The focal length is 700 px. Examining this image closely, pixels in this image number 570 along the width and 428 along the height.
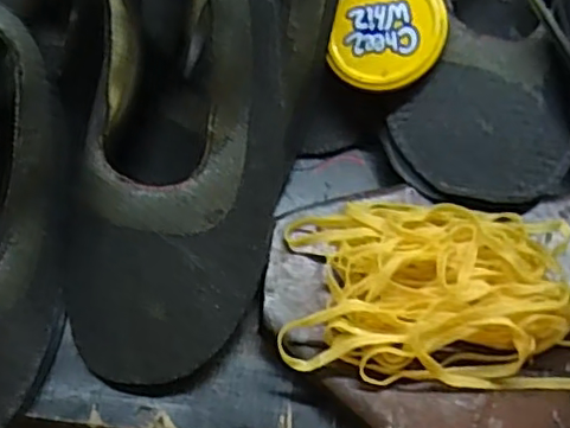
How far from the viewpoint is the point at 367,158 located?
462 millimetres

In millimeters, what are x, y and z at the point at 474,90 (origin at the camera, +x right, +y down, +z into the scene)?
(109, -71, 431)

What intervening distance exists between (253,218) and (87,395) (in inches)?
5.27

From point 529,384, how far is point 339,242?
124mm

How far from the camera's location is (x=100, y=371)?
372mm

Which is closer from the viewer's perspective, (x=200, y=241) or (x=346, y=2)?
(x=200, y=241)

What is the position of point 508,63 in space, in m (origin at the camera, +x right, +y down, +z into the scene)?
(0.131, -0.088, 0.441)

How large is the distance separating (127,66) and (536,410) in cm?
28.5

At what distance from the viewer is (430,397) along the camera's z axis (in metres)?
0.372

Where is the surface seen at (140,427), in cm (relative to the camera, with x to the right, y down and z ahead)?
(-7.8, 11.5, 36.3)

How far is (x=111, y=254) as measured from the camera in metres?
0.368

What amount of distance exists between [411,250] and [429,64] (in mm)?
121

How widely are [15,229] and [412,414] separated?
0.230 m

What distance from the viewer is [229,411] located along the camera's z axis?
1.231 ft

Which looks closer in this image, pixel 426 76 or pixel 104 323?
pixel 104 323

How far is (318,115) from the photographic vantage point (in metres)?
0.450

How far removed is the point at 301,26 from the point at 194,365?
7.82 inches

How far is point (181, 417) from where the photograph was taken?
369 mm

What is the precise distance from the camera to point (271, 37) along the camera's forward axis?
0.379 m

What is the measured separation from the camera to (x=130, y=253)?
364 mm

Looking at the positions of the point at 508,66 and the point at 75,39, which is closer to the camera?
the point at 75,39
